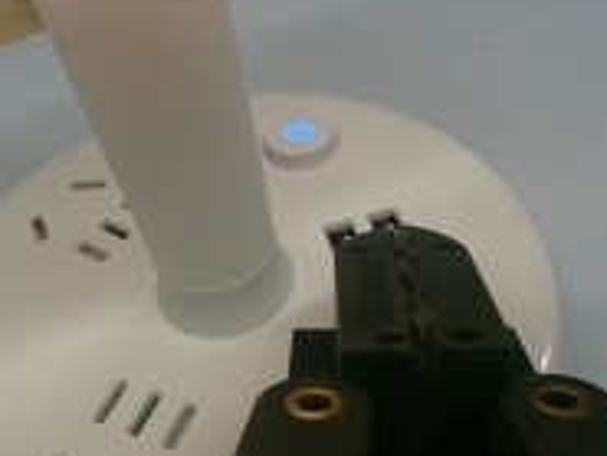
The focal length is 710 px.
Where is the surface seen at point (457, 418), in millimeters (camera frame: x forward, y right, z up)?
(75, 17, -21)

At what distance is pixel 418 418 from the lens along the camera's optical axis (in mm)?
75

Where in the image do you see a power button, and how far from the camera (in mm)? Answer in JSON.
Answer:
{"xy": [300, 132], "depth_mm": 150}

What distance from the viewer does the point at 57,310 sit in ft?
0.418

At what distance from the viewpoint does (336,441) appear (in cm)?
6.5

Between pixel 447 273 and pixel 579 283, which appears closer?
pixel 447 273

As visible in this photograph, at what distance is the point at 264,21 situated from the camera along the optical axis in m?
0.242

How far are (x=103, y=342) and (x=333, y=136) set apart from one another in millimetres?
62

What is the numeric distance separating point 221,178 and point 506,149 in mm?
109

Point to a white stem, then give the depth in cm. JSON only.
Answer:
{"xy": [139, 83], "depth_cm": 8.5}

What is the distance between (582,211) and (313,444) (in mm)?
126

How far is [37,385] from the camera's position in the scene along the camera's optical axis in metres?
0.117

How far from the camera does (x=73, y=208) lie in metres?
0.146

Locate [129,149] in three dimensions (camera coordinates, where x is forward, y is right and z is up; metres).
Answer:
(0.093, -0.022, 0.010)

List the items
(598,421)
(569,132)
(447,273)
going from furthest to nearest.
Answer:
(569,132), (447,273), (598,421)

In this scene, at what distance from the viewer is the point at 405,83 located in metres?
0.211

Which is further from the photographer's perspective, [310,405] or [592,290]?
[592,290]

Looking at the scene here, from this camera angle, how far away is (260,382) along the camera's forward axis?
0.112 metres
